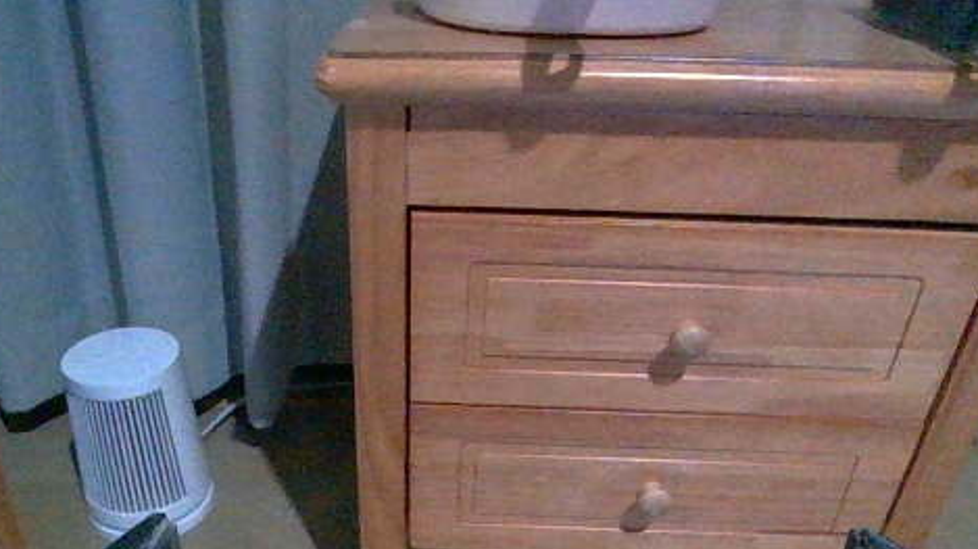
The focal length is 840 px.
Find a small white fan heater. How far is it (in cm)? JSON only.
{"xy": [132, 412], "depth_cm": 77.8}
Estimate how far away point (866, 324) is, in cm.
55.7
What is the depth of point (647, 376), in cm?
58.2
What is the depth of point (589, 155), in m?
0.498
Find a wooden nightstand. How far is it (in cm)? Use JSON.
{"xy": [697, 293], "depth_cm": 54.8}
